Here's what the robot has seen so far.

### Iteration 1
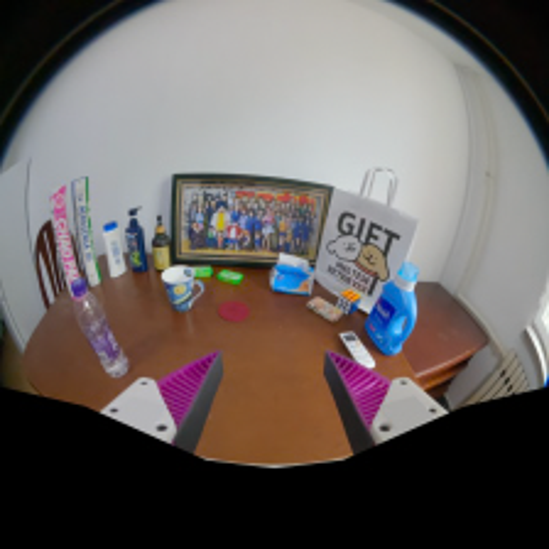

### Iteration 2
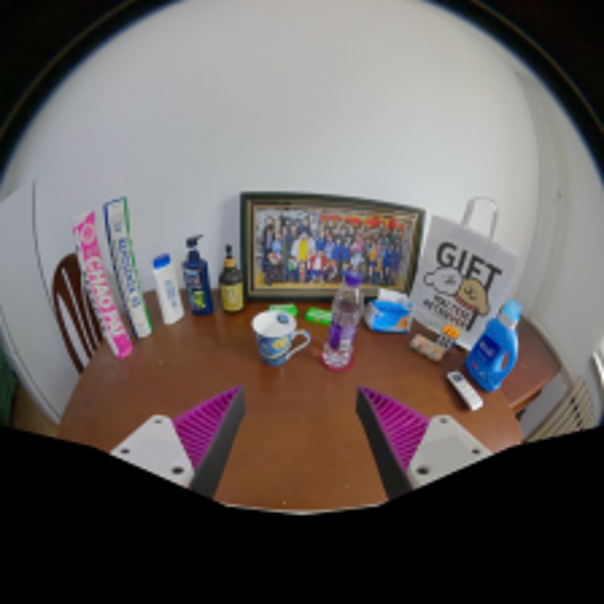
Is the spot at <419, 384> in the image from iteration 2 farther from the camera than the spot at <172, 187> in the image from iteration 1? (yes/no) no
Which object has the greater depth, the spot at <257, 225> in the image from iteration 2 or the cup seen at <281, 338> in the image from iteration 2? the spot at <257, 225> in the image from iteration 2
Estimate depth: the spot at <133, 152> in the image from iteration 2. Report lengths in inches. 19.9 in
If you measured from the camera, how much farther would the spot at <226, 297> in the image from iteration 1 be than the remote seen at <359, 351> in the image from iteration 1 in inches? 6.4 in
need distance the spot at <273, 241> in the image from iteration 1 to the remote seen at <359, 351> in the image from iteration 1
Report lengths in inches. 19.9 in
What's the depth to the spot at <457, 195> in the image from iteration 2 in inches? 28.7 in
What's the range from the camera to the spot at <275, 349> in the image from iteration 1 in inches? 19.4 in
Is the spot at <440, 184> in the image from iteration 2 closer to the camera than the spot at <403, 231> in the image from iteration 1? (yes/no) no
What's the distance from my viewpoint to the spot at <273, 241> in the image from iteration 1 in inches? 31.8 in
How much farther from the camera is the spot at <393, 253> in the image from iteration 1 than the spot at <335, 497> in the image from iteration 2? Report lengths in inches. 10.5 in
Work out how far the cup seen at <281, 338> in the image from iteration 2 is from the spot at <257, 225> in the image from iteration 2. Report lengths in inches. 14.9 in
